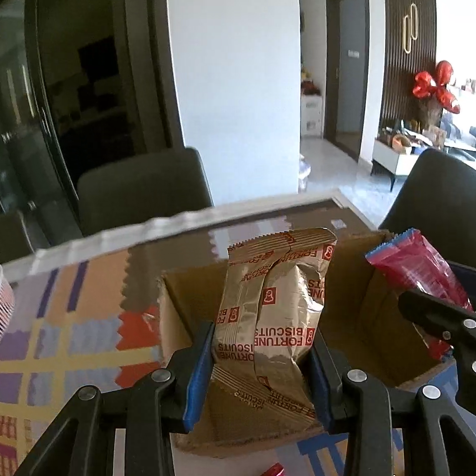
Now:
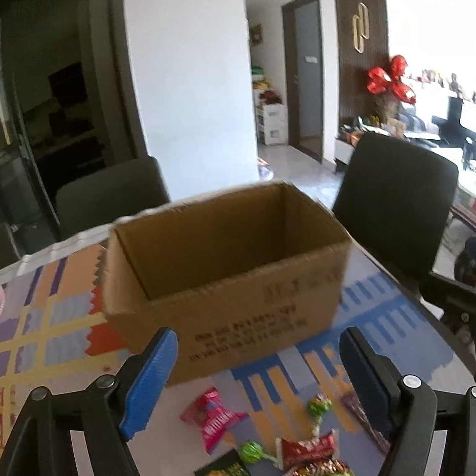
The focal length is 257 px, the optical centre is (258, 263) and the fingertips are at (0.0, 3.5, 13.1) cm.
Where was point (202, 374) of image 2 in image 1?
[264, 447]
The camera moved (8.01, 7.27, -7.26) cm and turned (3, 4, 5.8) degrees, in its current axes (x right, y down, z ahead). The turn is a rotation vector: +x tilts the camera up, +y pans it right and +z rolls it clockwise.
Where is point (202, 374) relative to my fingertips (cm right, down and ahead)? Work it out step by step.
Same point in image 1: (264, 447)
Lens distortion: too large to triangulate
Depth by eye ~ 28.0 cm
Right of the camera ~ -6.6 cm
Down from the camera ~ 13.2 cm
Offset = (right, down, depth) - fingertips = (-6.6, 13.2, 28.0) - (0.0, 3.5, 13.1) = (-6.6, 9.7, 14.9) cm
Between the fingers? no
